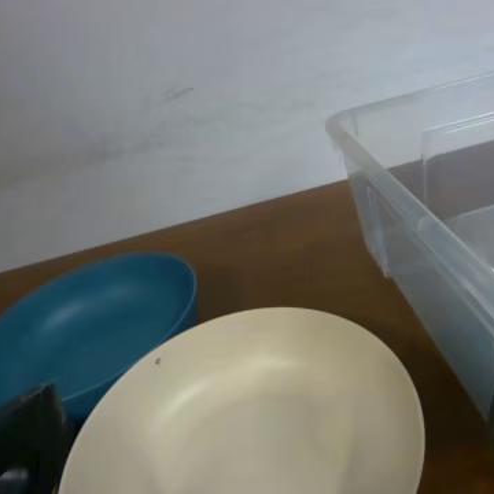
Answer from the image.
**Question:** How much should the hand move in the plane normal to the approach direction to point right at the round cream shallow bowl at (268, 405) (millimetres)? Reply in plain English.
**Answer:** Go 10 mm left and 166 mm down.

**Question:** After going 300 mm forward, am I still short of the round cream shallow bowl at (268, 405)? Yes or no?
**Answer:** no

